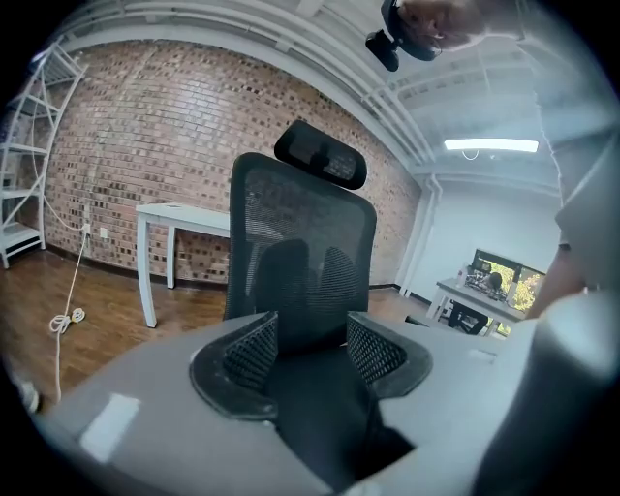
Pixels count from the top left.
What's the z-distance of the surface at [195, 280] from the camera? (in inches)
~43 inches.
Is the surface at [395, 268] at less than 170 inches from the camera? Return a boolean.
True
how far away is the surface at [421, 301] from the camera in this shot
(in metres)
~2.26 metres.
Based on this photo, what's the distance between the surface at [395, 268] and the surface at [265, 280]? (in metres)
~3.10 metres.
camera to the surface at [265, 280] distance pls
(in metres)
~0.32 metres.
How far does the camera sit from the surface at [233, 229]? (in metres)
~0.30 metres.
